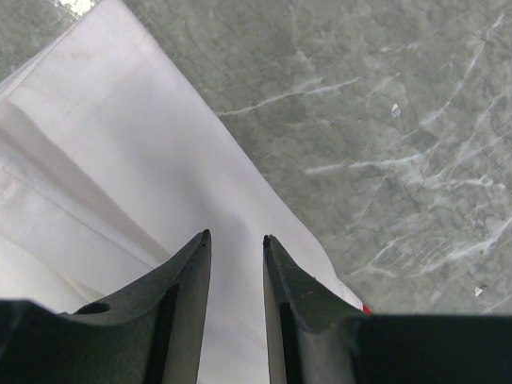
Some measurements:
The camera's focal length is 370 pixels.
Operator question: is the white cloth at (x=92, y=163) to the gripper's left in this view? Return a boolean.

True

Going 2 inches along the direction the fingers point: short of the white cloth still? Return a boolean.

False

